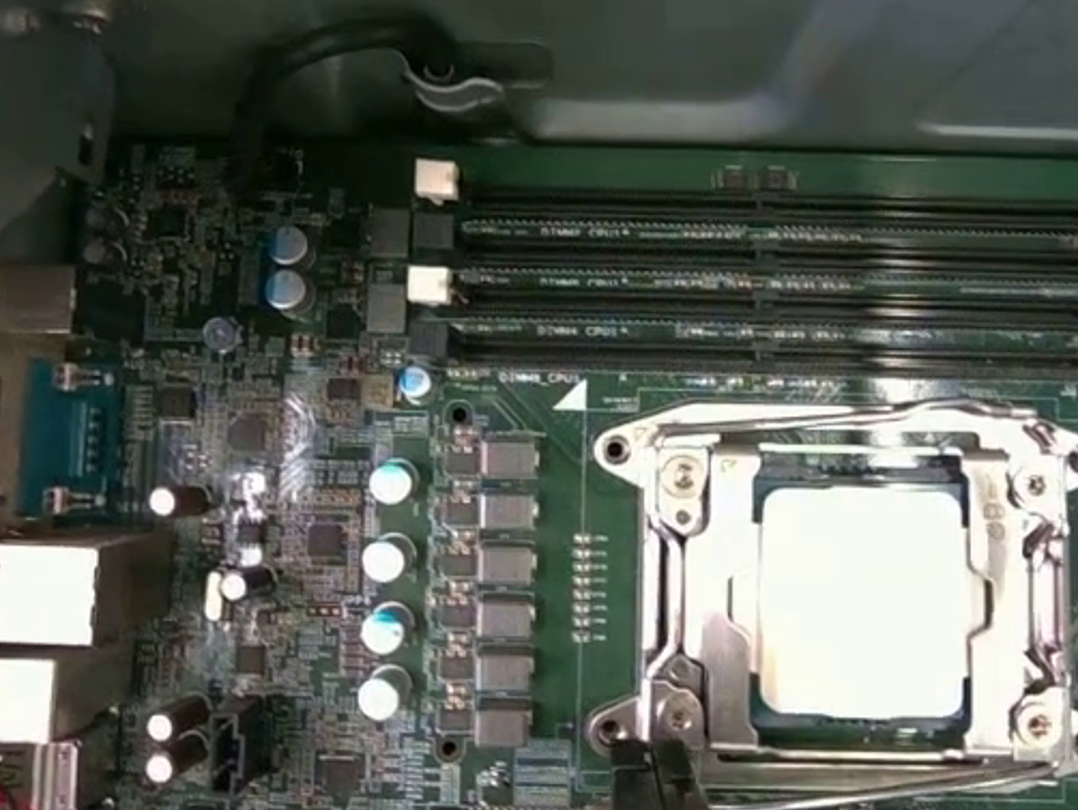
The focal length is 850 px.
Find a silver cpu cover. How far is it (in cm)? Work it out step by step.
Location: (855, 598)
Opposite edges: (643, 607), (1068, 600)
Size in pixels = √((1068 - 643)² + (607 - 600)²) = 425 px
True size ≈ 8.3 cm
Distance from the camera = focal length × true size / size in pixels = 850 × 8.3 / 425 = 16.6 cm
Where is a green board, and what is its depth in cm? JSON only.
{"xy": [297, 415], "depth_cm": 17.3}
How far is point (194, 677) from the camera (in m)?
0.17
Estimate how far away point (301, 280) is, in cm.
16.7
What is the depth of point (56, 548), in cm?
14.3
